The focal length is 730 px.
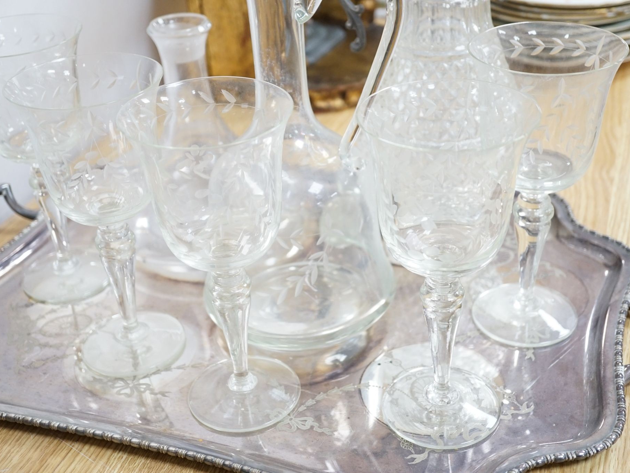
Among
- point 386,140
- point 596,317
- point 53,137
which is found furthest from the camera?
point 596,317

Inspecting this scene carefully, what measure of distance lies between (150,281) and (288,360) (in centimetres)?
17

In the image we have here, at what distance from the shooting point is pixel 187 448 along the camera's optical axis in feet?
1.58

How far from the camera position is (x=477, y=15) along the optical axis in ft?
1.89

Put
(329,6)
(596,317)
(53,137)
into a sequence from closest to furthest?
(53,137) → (596,317) → (329,6)

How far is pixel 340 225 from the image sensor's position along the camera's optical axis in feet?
2.03

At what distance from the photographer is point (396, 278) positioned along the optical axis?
0.66 meters

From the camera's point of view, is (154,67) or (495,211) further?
(154,67)

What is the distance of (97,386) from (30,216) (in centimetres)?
28

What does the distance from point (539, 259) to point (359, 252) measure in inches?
6.2

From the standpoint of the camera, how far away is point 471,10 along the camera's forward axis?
1.88ft

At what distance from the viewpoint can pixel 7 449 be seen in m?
0.50

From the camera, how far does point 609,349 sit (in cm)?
55

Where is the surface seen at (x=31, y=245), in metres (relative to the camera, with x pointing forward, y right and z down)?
(0.73, -0.29, 0.01)

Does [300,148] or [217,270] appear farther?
[300,148]

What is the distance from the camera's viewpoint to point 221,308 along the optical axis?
500 millimetres

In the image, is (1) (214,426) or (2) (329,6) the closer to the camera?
(1) (214,426)

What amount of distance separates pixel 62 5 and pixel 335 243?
43 cm

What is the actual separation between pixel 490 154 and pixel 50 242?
0.50 meters

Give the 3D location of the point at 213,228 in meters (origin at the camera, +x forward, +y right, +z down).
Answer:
(0.47, -0.07, -0.01)

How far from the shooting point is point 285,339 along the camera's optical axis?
576mm

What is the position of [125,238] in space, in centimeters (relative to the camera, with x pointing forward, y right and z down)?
(56, -15, 0)

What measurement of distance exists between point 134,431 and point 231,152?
0.70 ft
